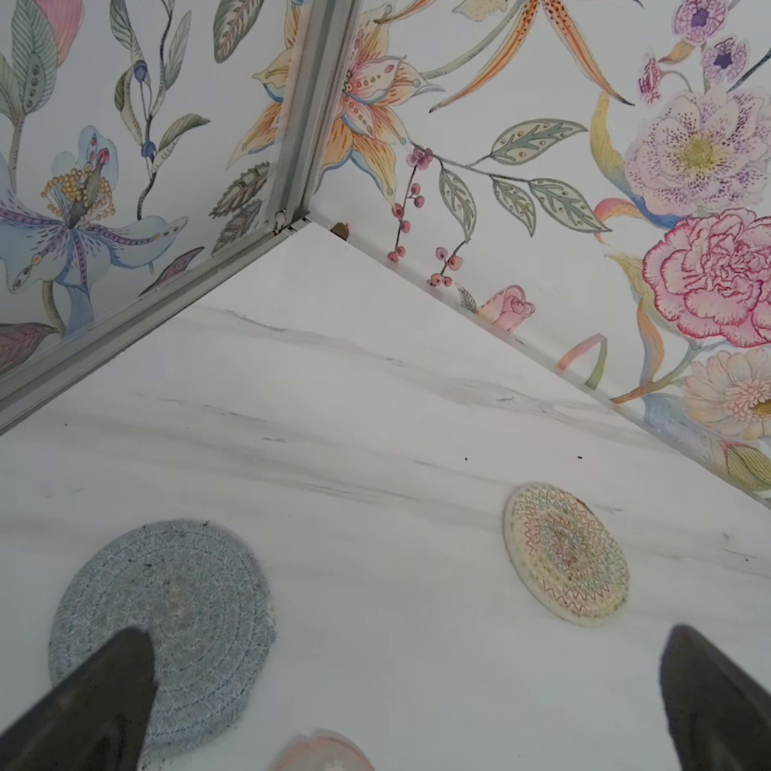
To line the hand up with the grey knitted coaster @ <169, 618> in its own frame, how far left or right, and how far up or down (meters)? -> Go 0.122 m to the left and 0.147 m down.
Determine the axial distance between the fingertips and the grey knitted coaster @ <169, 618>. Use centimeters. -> Something like 12.9 cm.
